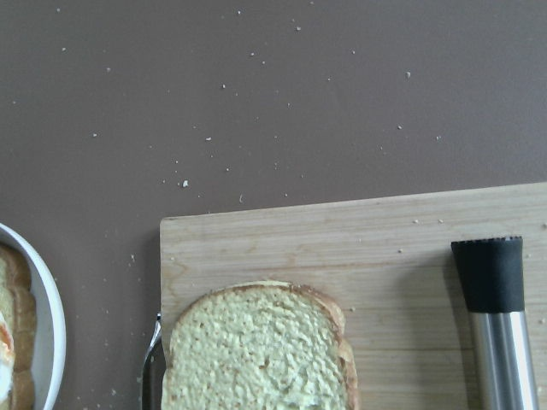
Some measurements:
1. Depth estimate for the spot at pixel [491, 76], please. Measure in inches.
I'd estimate 9.7 inches.
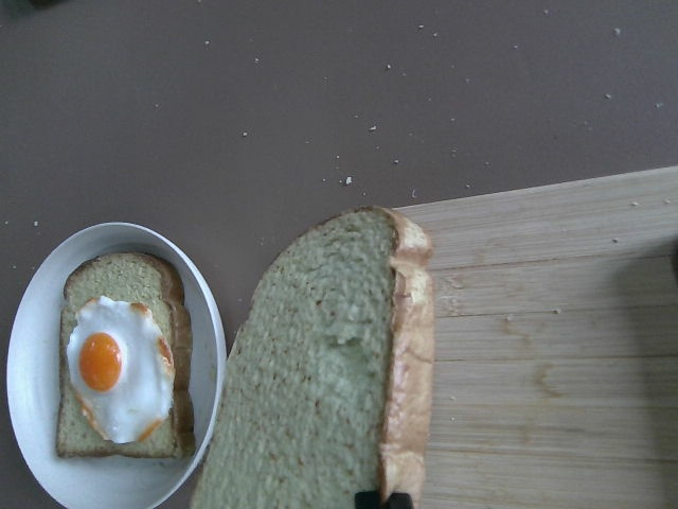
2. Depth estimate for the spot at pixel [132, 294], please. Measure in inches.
I'd estimate 13.6 inches.
